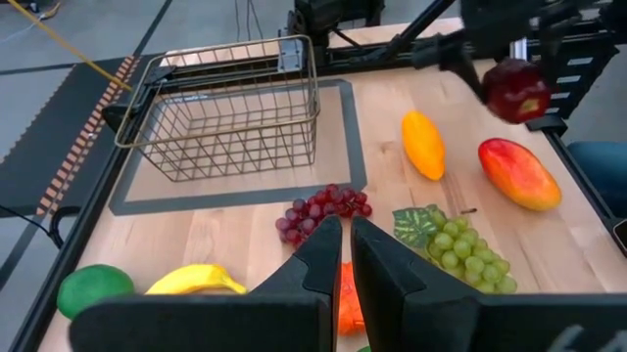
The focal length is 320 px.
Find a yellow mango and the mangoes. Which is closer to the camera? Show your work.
Yellow mango: pixel (422, 146), depth: about 45.5 cm
Mangoes: pixel (516, 90), depth: about 33.9 cm
Compare the depths: 33.9 < 45.5
Closer: mangoes
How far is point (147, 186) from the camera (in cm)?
52.7
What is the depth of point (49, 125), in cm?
208.1
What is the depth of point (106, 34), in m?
2.86
